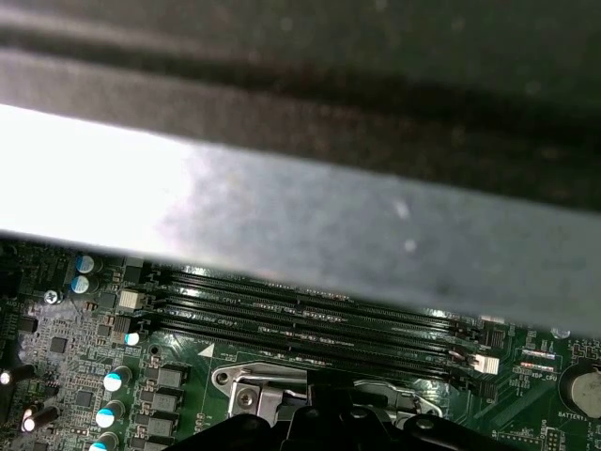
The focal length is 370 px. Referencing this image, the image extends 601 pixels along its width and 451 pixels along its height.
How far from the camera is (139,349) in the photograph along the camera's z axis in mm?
166

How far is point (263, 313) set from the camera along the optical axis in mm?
166

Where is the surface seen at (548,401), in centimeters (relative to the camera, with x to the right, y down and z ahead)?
(11.2, 7.6, 16.5)

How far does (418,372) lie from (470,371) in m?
0.021

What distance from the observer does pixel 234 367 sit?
164 millimetres

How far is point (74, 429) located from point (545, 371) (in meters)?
0.211

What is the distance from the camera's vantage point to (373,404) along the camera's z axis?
161 mm

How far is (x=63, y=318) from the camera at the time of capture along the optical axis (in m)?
0.166

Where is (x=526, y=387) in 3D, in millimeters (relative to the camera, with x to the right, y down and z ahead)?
(102, 70, 165)

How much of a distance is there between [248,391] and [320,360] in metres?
0.034

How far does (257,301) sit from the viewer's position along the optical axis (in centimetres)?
16.6

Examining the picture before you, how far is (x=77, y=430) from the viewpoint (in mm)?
162

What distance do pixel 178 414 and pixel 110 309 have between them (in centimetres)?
5.6

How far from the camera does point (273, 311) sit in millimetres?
166

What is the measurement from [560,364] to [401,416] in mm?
77

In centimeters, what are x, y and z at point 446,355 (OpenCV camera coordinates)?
(6.5, 5.5, 16.3)

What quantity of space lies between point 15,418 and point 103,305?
0.061 metres

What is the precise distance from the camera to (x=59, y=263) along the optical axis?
16.8 cm
